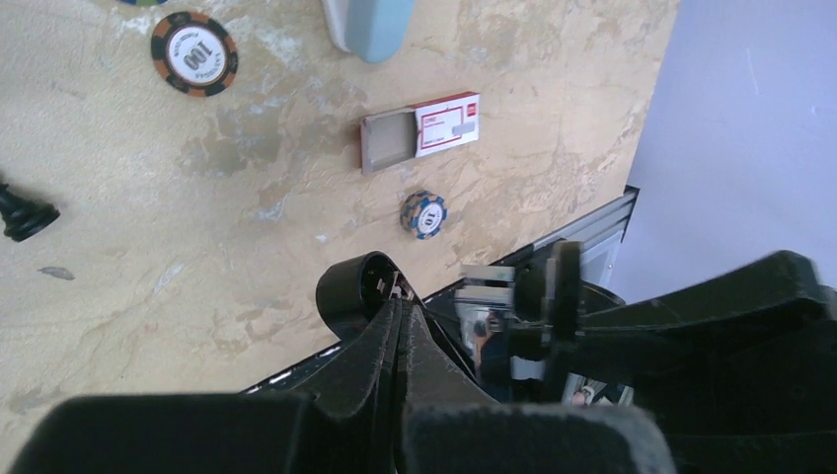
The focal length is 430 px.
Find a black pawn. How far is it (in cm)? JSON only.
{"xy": [27, 216], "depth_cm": 18.4}
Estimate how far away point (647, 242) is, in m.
0.703
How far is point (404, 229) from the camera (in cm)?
36.9
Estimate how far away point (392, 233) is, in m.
0.362
